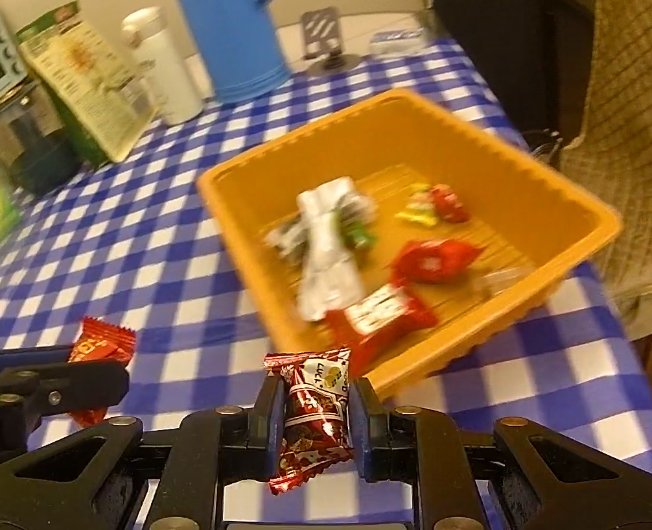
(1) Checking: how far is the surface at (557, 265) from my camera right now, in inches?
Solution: I'd estimate 9.8 inches.
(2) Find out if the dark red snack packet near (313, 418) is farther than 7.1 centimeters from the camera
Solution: Yes.
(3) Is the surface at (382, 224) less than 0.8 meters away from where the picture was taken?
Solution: Yes.
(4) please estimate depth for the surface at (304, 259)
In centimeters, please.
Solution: Roughly 39.6 centimeters.
